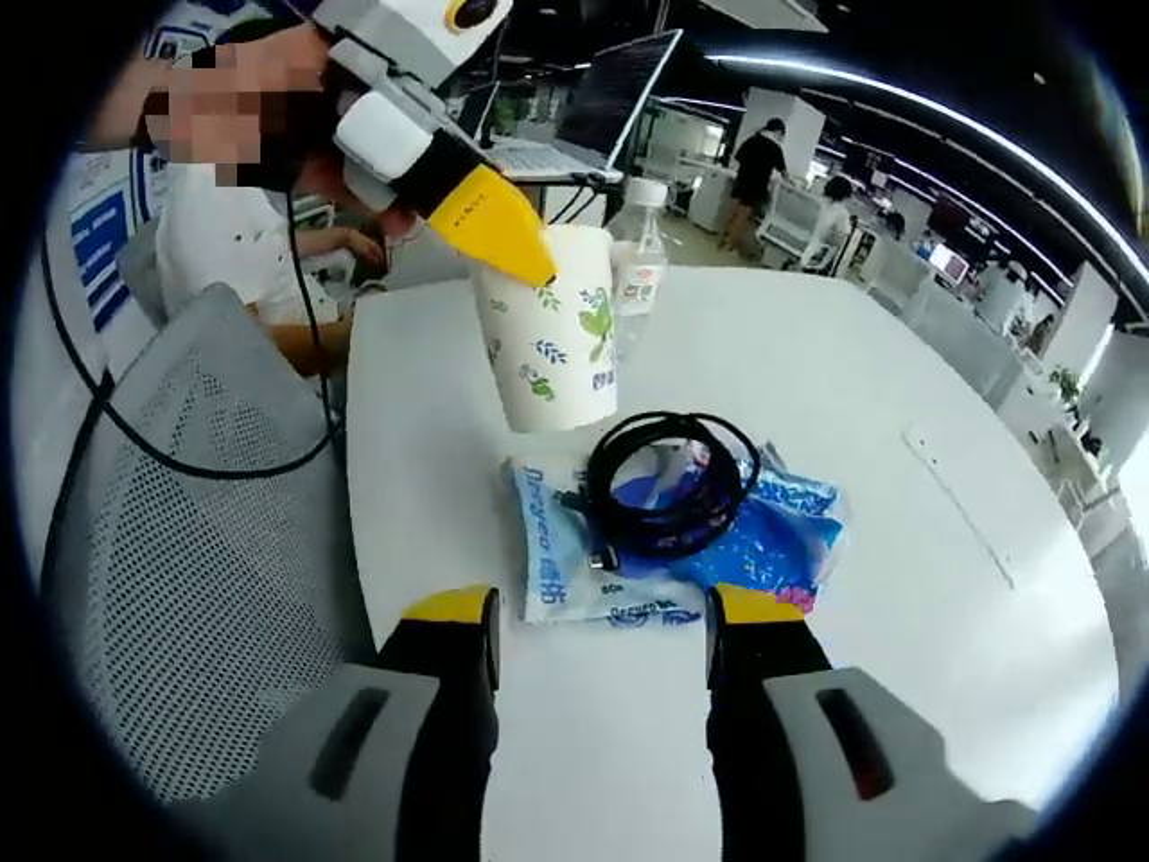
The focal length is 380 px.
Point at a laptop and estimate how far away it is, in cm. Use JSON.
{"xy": [604, 108], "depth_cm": 43.1}
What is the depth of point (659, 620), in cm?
19.3
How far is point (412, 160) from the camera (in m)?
0.092
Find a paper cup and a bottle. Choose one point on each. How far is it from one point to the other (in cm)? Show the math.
Paper cup: at (548, 336), depth ≈ 14.4 cm
Bottle: at (640, 259), depth ≈ 28.4 cm
Offset across the image ≈ 11.1 cm
Depth offset = 28.4 − 14.4 = 14.0 cm
Distance = √(offset across the image² + depth offset²) = √(11.1² + 14.0²) = 17.9 cm
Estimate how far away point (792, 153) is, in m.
3.462
